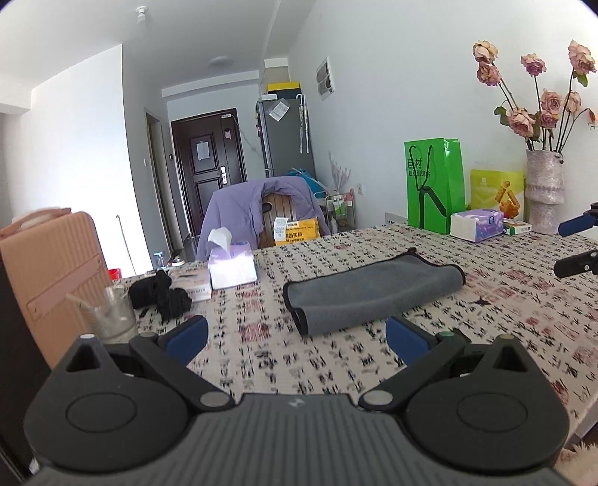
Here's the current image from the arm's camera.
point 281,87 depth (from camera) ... 307.7 cm
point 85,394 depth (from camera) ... 4.7 cm
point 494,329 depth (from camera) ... 30.8 cm
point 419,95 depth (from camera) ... 114.5 cm
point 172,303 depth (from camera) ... 48.5 cm
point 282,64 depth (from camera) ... 339.3 cm
